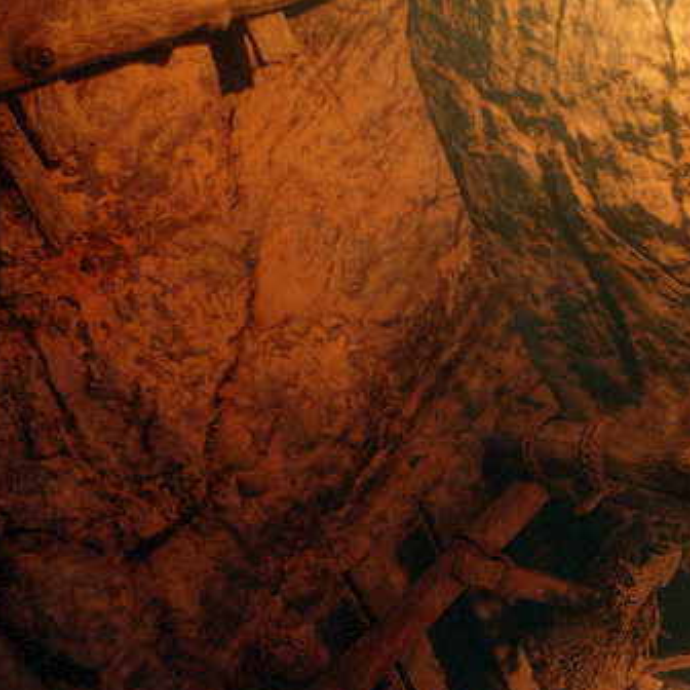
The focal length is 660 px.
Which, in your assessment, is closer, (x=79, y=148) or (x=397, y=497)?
(x=79, y=148)

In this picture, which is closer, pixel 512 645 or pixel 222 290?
pixel 222 290

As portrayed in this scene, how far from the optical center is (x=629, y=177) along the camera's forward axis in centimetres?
386

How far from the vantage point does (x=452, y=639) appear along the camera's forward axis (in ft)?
16.9

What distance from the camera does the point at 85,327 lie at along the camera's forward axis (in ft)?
11.7

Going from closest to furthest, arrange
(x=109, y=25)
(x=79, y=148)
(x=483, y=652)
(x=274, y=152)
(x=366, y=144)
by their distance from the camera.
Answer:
1. (x=109, y=25)
2. (x=79, y=148)
3. (x=274, y=152)
4. (x=366, y=144)
5. (x=483, y=652)

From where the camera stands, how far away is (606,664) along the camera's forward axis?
15.4ft

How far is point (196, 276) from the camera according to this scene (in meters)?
3.88

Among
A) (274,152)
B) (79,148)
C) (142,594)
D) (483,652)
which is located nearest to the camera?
(79,148)

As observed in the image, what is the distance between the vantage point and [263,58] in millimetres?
3627

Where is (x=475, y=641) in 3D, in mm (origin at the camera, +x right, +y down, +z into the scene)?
(1065, 2436, 5276)

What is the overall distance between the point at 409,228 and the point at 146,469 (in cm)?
253

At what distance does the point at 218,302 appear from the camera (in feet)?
12.9

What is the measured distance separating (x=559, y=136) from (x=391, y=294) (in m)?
1.48

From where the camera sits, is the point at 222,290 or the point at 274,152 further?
the point at 274,152

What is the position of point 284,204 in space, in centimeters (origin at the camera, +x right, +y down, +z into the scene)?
(-40, -91, 434)

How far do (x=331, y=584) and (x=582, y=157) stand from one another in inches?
124

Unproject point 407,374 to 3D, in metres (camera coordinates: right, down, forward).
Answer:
(0.45, 0.23, 4.76)

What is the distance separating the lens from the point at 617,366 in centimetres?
477

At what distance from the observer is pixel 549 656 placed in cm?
455

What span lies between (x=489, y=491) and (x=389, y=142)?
278 centimetres

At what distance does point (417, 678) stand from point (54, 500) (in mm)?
2590

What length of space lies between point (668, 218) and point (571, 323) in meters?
1.25
